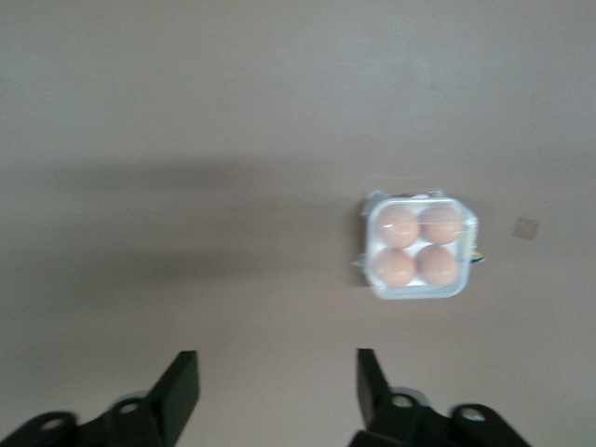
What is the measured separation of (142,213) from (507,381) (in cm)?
50.9

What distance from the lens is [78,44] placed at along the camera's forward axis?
0.33m

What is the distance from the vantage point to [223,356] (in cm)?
43.6

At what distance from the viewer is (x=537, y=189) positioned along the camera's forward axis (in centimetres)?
40.8

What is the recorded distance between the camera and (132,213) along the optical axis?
1.241 feet

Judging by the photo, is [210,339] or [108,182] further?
[210,339]

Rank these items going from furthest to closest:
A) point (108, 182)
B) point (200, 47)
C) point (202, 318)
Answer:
point (202, 318) → point (108, 182) → point (200, 47)

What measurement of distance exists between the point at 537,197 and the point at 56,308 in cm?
56.0

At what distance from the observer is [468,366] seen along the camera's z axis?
0.47 m

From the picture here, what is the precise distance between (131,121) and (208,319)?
23.0 centimetres

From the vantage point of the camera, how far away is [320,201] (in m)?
0.39

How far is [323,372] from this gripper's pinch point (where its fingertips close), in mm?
316

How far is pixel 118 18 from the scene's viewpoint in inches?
12.85

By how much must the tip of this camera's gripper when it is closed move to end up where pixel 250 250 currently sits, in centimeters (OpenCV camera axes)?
(-4.5, -3.7, 23.6)

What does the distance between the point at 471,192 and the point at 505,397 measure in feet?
0.98

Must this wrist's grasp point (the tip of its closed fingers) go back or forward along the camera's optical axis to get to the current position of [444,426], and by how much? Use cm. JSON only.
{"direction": "back", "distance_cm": 5.9}

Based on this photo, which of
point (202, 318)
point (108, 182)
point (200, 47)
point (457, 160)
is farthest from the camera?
point (202, 318)

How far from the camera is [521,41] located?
361mm

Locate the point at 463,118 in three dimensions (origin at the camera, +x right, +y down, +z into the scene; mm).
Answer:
(171, -115, 379)

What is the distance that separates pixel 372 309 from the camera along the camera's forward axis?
0.43 metres

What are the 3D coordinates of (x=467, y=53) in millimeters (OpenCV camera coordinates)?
(168, -175, 360)

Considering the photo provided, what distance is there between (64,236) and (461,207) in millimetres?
413

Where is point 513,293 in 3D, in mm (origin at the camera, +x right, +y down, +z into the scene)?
(264, 82, 444)

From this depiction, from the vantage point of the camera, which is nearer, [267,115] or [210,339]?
[267,115]

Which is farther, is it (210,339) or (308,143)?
(210,339)

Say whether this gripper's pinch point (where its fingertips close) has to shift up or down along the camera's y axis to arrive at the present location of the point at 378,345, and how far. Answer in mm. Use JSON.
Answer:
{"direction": "down", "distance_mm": 84}

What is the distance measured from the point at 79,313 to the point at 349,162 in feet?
1.13
